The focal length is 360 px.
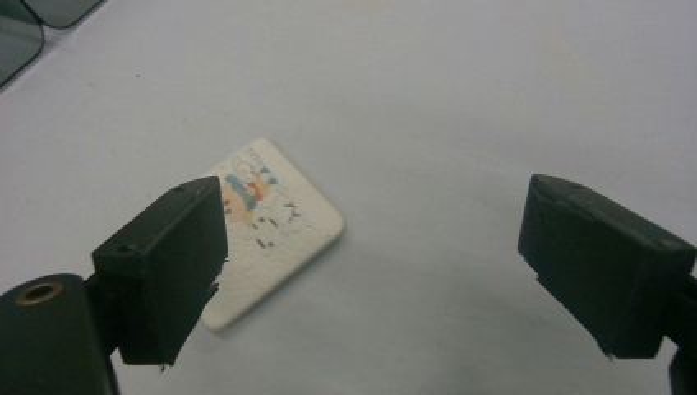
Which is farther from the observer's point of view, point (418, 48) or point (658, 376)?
point (418, 48)

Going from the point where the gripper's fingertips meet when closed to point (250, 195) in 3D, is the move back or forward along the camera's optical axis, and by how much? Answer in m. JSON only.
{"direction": "forward", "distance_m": 0.024}

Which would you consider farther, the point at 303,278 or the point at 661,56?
the point at 661,56

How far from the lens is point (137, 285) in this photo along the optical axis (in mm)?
63

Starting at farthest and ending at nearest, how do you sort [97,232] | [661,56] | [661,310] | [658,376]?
1. [661,56]
2. [97,232]
3. [658,376]
4. [661,310]

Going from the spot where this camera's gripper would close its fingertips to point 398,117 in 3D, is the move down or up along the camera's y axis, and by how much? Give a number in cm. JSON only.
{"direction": "up", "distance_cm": 4.2}

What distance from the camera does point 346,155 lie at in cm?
15.0

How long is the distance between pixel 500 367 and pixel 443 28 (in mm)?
159

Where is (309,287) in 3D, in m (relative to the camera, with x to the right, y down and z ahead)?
(-0.013, 0.031, 0.124)

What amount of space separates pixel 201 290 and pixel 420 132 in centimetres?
10.8

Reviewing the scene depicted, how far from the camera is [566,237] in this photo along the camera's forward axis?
0.078 m

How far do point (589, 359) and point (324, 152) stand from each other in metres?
0.116

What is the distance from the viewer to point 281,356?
11.4 centimetres

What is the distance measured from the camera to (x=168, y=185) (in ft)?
0.488

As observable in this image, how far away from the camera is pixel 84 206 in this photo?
14.7 cm

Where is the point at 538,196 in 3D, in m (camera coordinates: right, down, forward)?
(0.046, 0.000, 0.086)

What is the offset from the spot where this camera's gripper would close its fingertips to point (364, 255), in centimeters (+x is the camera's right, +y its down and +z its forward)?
(-0.3, 1.4, 1.6)

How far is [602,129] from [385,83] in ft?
0.310

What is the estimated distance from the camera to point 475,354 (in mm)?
110

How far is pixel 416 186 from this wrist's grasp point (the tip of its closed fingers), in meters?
0.035

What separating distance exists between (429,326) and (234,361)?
0.209 ft

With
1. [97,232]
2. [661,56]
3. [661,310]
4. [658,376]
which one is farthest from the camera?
[661,56]

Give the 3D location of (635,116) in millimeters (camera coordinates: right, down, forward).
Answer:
(122, -34, 151)

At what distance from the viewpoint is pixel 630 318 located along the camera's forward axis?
2.56 inches

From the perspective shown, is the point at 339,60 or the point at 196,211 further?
the point at 339,60

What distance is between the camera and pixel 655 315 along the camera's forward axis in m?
0.064

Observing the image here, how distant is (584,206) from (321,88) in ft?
0.413
